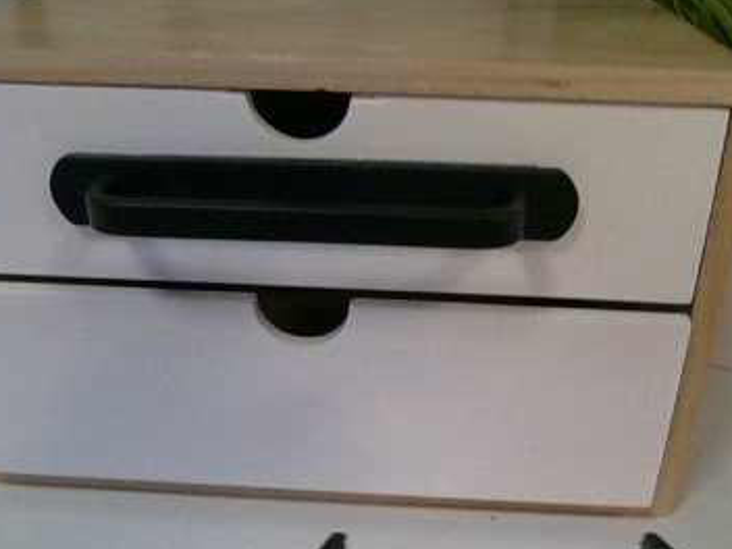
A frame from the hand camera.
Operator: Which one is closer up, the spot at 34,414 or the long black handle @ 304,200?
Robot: the long black handle @ 304,200
